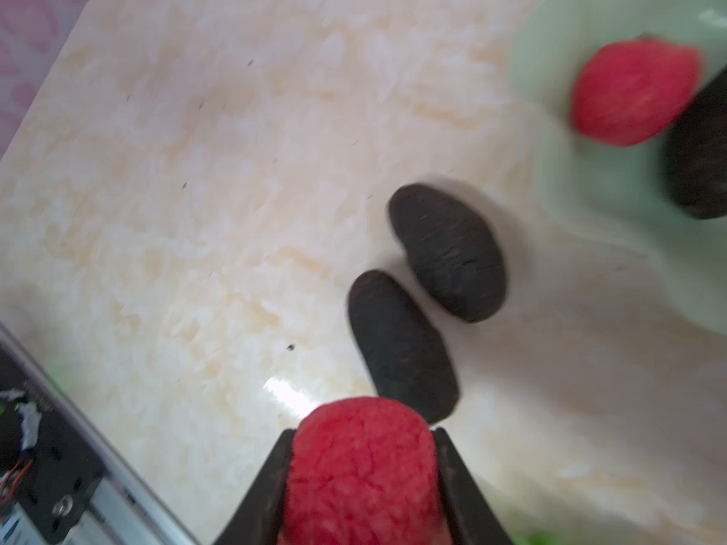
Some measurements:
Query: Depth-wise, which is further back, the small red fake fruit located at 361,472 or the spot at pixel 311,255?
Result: spot at pixel 311,255
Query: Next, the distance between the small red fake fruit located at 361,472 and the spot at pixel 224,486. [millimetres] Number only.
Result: 223
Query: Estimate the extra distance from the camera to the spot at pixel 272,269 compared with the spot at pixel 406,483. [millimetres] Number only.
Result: 179
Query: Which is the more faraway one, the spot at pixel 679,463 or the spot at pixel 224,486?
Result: spot at pixel 224,486
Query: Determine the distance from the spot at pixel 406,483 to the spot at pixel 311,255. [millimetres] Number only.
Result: 189
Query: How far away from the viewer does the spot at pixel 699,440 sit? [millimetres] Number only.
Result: 170
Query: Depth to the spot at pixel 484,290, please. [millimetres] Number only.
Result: 163
